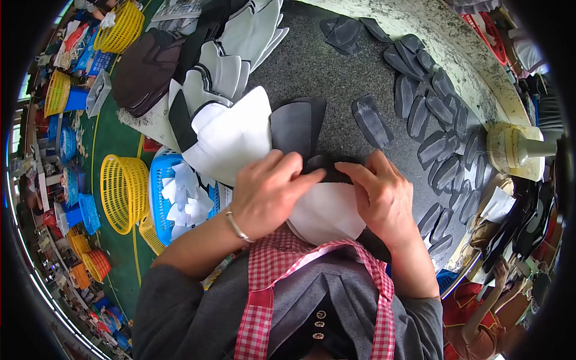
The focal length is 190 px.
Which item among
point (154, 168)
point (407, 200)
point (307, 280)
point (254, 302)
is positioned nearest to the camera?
point (254, 302)

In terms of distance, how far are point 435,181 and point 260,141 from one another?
33.0 cm

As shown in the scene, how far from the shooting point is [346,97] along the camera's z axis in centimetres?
26.2

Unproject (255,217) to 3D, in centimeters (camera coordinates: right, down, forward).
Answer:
(-4.0, 4.7, 22.3)

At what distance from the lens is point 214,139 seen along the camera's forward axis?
0.267m

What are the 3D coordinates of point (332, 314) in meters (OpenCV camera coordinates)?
(0.055, 0.164, 0.175)

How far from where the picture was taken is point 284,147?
269mm

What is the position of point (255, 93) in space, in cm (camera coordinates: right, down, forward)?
(-4.3, -11.6, 22.6)

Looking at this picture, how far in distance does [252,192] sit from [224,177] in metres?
0.101

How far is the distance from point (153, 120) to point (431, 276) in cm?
63.0

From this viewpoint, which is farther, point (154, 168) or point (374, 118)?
point (154, 168)

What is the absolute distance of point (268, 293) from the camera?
0.567 feet

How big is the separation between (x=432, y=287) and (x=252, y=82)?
476 mm

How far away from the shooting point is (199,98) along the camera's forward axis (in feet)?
0.808

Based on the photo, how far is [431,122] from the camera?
25.0cm

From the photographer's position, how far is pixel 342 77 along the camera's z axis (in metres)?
0.255

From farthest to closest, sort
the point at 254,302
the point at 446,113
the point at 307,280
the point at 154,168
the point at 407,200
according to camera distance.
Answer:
the point at 154,168
the point at 446,113
the point at 407,200
the point at 307,280
the point at 254,302

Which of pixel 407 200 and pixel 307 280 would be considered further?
pixel 407 200

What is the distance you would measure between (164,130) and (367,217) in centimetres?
40.9

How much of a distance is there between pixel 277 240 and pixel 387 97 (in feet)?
0.990

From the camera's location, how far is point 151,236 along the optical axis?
1095mm

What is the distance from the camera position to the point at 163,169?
843mm

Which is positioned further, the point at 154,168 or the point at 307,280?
the point at 154,168
